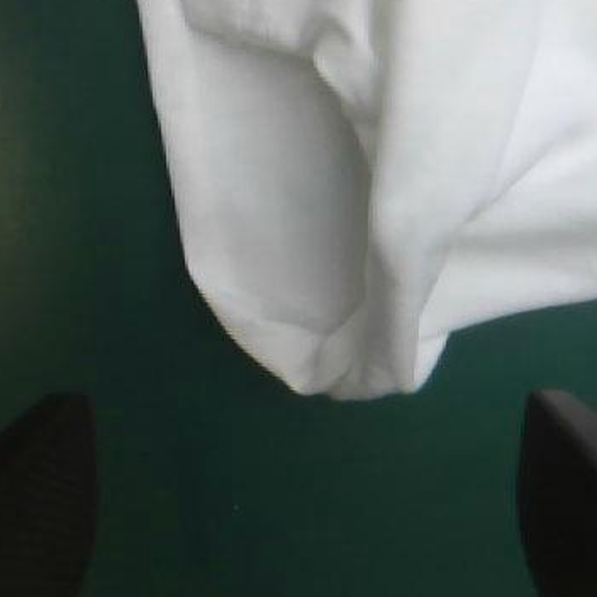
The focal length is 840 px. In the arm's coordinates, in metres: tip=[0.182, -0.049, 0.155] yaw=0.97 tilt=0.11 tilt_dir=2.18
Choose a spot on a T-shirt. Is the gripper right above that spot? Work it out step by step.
T-shirt: pixel (462, 95)
Where the gripper would land: (298, 276)
Error right in the image ≈ 0.032 m
Error up in the image ≈ 0.044 m
Image right, in the arm's axes = (cos(yaw), sin(yaw)) = (cos(0.97), sin(0.97)) = (0.565, 0.825)
Image up, in the arm's axes = (-sin(yaw), cos(yaw)) = (-0.825, 0.565)
Move = error right × image right + error up × image up = 0.032 × (0.565, 0.825) + 0.044 × (-0.825, 0.565) = (-0.018, 0.051) m
Goal = tip + move = (0.182, -0.049) + (-0.018, 0.051) = (0.164, 0.002) m
Distance to move = √((-0.018)² + 0.051²) = 0.054 m
Lined up (within 0.02 m)? 0.054 ≥ 0.02, so no
